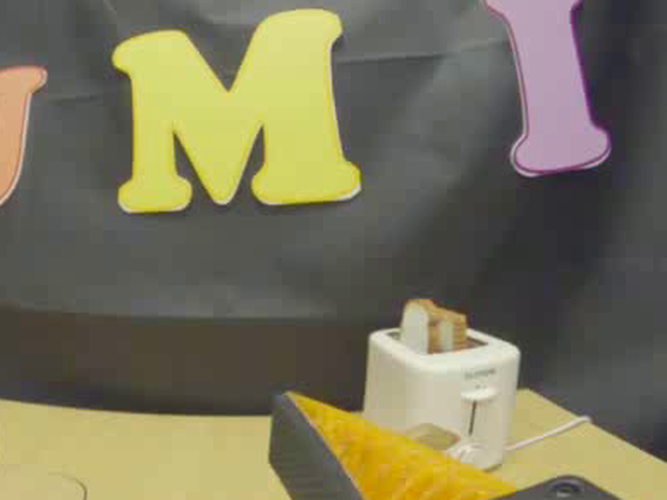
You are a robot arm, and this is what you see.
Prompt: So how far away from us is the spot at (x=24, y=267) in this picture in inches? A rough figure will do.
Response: 31 in

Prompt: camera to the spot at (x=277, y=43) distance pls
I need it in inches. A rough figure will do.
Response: 30 in

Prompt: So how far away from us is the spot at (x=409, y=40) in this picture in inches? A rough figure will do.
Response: 29 in

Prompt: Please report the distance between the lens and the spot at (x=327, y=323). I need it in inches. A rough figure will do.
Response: 30 in

